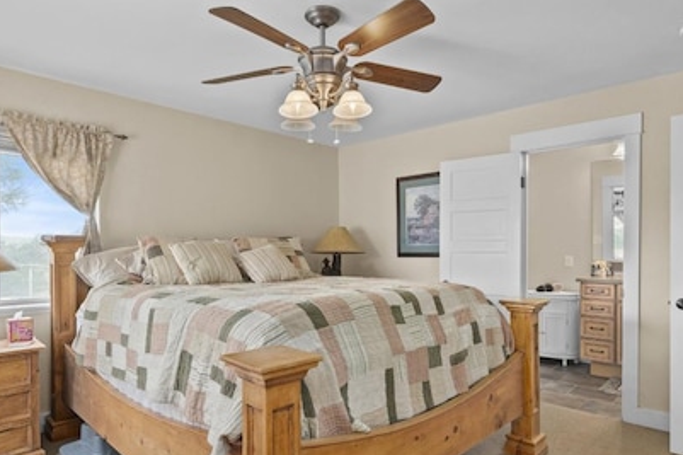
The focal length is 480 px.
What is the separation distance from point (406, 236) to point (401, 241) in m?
0.08

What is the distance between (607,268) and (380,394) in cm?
425

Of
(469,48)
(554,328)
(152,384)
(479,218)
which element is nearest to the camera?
(152,384)

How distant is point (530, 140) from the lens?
3824 millimetres

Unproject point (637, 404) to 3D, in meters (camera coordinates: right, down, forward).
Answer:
(2.02, 1.21, 3.24)

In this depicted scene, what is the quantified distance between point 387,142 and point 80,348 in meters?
3.30

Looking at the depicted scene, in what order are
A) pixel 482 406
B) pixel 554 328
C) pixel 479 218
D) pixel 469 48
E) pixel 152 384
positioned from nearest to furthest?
pixel 152 384
pixel 482 406
pixel 469 48
pixel 479 218
pixel 554 328

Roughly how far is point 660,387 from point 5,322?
426 cm

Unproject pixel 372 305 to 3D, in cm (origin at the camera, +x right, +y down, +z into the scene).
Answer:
(13, 34, 206)

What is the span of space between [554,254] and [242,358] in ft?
15.9

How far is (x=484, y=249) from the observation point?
4.00 metres

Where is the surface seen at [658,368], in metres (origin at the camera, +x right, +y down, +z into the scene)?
(2.10, 0.95, 3.17)

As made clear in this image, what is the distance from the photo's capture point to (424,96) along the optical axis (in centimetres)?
363

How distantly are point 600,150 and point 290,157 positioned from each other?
137 inches

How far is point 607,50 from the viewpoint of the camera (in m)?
2.86

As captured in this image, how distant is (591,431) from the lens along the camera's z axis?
3.12m

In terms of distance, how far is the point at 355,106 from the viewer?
91.8 inches

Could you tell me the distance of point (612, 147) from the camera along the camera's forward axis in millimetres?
5344

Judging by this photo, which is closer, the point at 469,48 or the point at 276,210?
the point at 469,48

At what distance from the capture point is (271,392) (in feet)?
4.51

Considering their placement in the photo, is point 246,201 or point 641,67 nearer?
point 641,67

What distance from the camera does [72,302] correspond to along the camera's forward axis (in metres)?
3.09

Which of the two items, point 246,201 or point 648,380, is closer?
point 648,380
